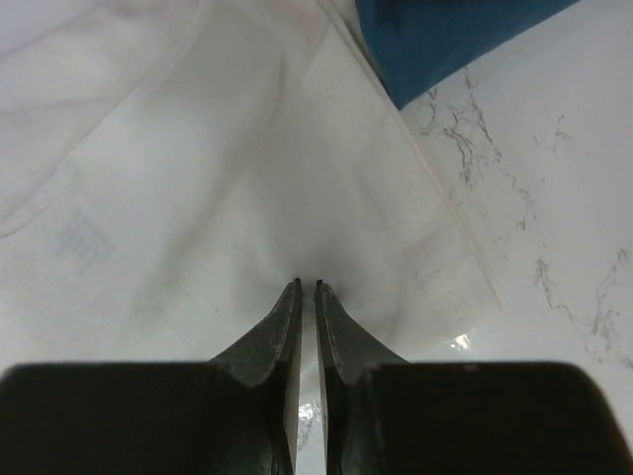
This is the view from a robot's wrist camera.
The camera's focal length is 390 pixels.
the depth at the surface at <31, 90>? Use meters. Around 0.131 meters
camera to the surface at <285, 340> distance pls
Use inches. Around 3.8 inches
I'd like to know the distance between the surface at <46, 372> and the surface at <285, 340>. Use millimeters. Around 65 millimeters
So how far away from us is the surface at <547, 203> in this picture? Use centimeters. Around 14.6 centimeters
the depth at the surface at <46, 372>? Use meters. Around 0.034 meters
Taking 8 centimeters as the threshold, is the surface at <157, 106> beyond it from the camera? Yes
